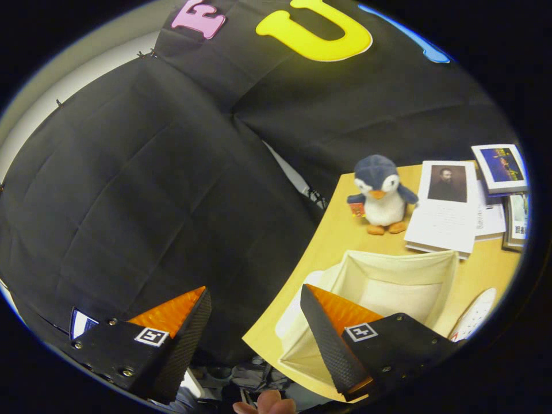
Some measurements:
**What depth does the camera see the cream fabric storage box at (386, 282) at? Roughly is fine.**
Approx. 33 cm.

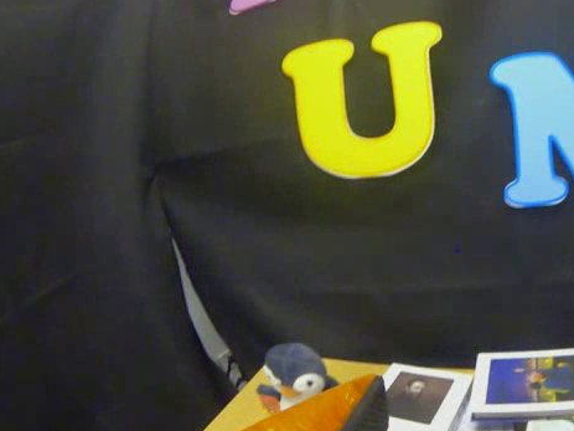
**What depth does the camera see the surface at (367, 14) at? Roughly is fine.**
Approx. 72 cm.

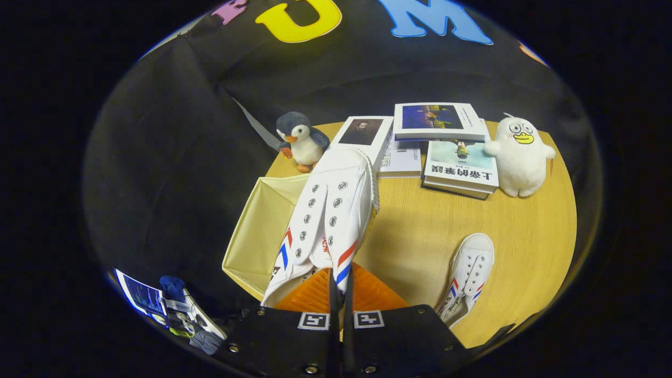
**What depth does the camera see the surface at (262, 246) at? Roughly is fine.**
Approx. 40 cm.

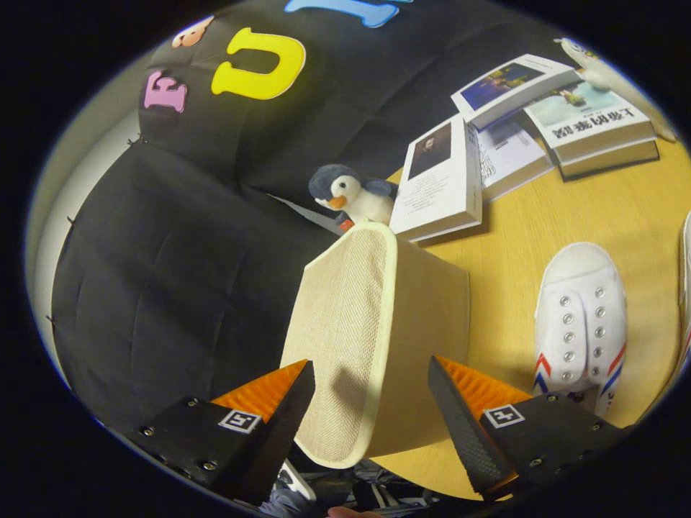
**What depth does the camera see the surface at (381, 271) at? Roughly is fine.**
Approx. 19 cm.

